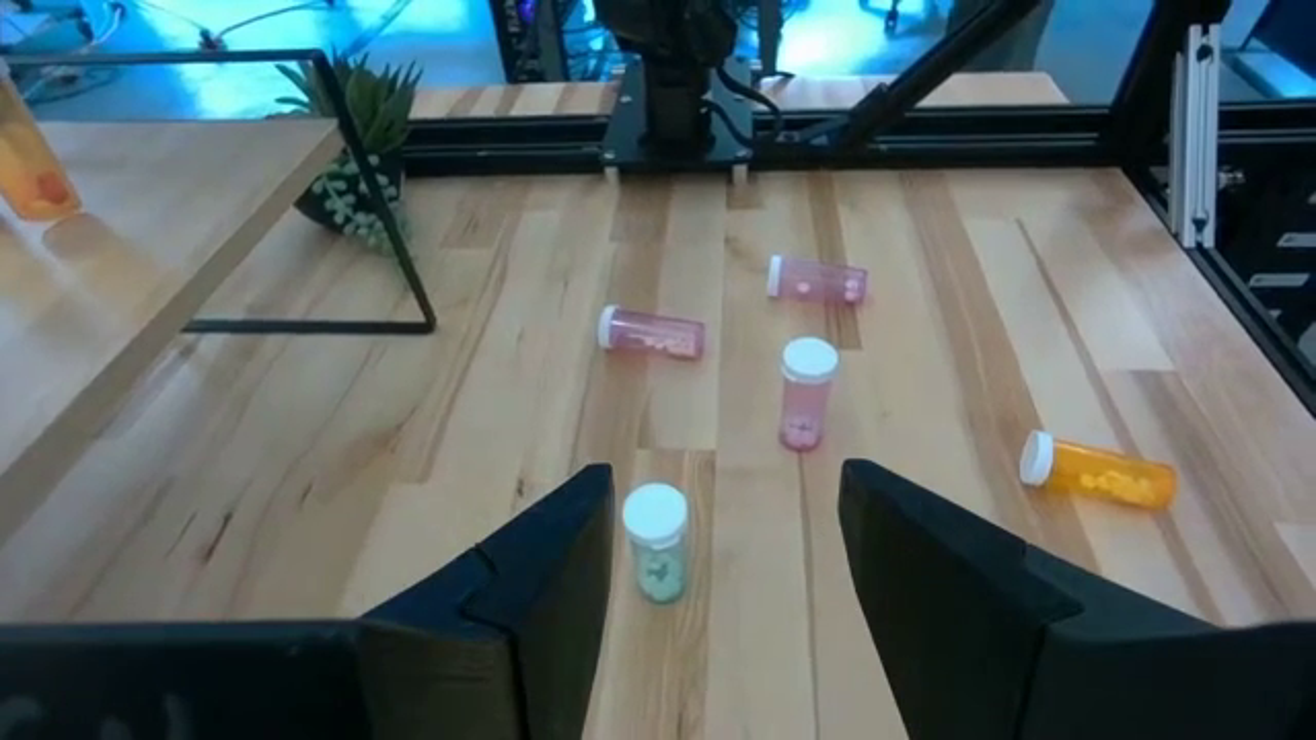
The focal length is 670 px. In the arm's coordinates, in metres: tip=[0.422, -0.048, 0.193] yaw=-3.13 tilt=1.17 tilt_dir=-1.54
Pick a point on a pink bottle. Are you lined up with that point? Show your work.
Pink bottle: at (632, 329)
Where the gripper would land if lowered vertically: below the picture
Offset right in the picture ≈ -0.038 m
Offset up in the picture ≈ 0.252 m
Picture right, in the arm's axes = (cos(yaw), sin(yaw)) = (cos(-3.13), sin(-3.13)) = (-1.000, -0.012)
Picture up, in the arm's axes = (-sin(yaw), cos(yaw)) = (0.012, -1.000)
Move = offset right × picture right + offset up × picture up = -0.038 × (-1.000, -0.012) + 0.252 × (0.012, -1.000) = (0.041, -0.252) m
Goal = tip + move = (0.422, -0.048) + (0.041, -0.252) = (0.463, -0.300) m
Length of the move = √(0.041² + (-0.252)²) = 0.255 m
Lined up (within 0.02 m)? 0.255 ≥ 0.02, so no
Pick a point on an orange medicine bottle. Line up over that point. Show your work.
Orange medicine bottle: at (38, 192)
Where the gripper would land if lowered vertically: below the picture
Offset right in the picture ≈ -0.275 m
Offset up in the picture ≈ 0.186 m
Picture right, in the arm's axes = (cos(yaw), sin(yaw)) = (cos(-3.13), sin(-3.13)) = (-1.000, -0.012)
Picture up, in the arm's axes = (-sin(yaw), cos(yaw)) = (0.012, -1.000)
Move = offset right × picture right + offset up × picture up = -0.275 × (-1.000, -0.012) + 0.186 × (0.012, -1.000) = (0.277, -0.183) m
Goal = tip + move = (0.422, -0.048) + (0.277, -0.183) = (0.699, -0.231) m
Length of the move = √(0.277² + (-0.183)²) = 0.332 m
Lined up before the move (within 0.02 m)? 0.332 ≥ 0.02, so no
